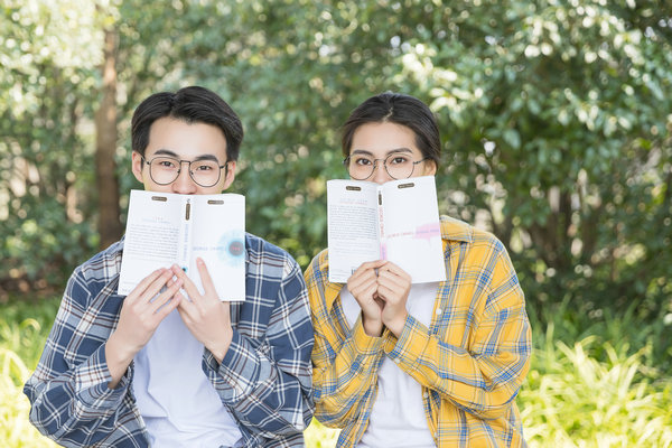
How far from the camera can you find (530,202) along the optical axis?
497 centimetres

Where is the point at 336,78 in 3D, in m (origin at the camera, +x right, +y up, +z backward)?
(0.00, 1.13, -5.21)

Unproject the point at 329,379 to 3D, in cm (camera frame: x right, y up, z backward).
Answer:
(-2, -48, -210)

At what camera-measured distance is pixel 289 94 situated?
5.20 metres

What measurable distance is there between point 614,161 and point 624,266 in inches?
60.7

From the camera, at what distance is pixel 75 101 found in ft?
26.6

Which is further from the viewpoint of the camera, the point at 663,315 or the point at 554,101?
the point at 663,315

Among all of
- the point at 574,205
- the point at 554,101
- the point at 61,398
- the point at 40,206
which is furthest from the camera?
the point at 40,206

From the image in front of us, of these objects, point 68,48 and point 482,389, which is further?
point 68,48

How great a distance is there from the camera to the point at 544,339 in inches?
194

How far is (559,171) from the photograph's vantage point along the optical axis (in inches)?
187

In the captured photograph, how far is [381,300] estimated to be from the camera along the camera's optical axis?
6.83 feet

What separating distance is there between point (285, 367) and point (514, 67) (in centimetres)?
310

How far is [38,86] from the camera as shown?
5.76 metres

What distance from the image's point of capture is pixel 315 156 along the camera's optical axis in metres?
5.50

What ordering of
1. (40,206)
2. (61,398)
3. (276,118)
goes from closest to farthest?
(61,398)
(276,118)
(40,206)

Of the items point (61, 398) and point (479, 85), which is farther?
point (479, 85)

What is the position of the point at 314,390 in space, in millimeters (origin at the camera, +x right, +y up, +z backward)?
(-68, -521, -2102)

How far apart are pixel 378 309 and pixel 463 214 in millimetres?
4184

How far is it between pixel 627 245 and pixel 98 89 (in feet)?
17.9

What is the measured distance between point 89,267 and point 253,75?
13.6 feet

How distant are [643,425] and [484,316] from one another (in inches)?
79.2

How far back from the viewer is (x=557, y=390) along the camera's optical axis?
3.92 metres
